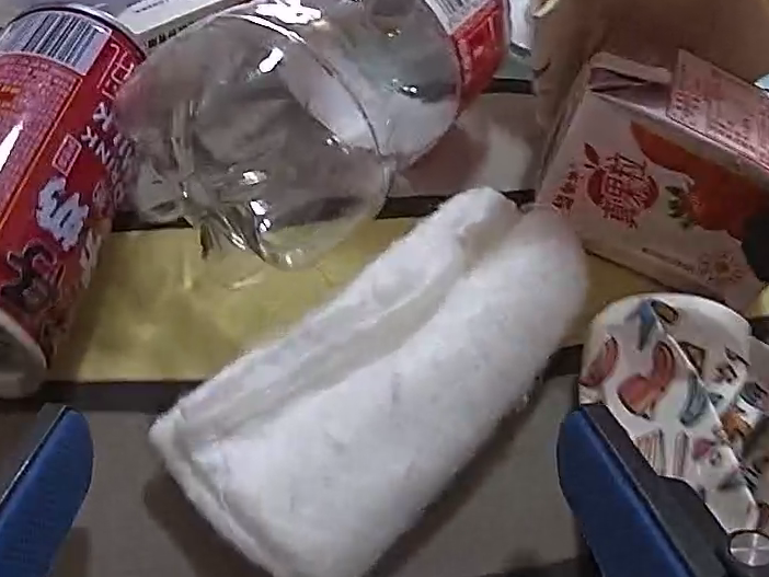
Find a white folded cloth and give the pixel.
(379,391)
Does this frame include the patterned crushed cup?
Yes
